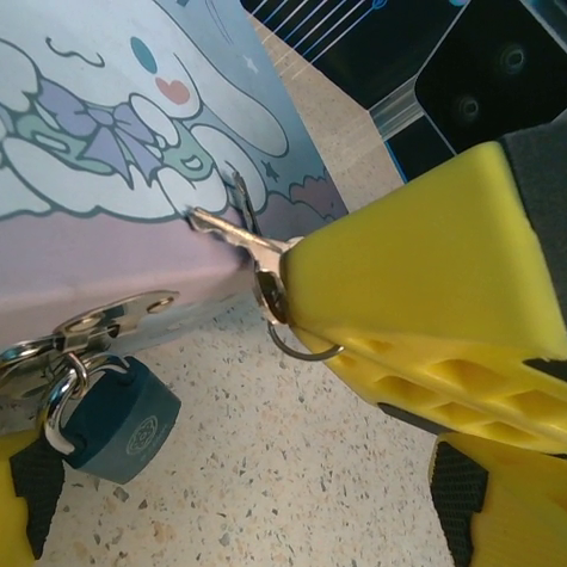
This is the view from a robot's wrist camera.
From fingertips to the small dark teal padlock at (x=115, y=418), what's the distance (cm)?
2.7 centimeters
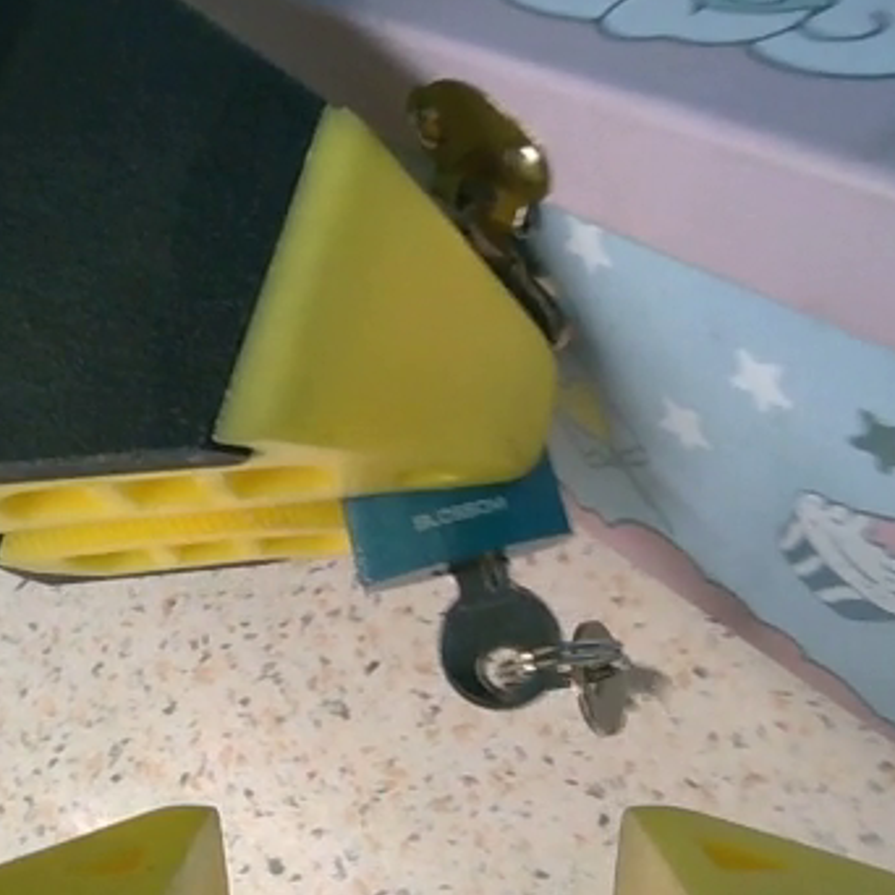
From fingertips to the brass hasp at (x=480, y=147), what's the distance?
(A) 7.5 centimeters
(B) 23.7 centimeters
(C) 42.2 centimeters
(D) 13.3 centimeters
A
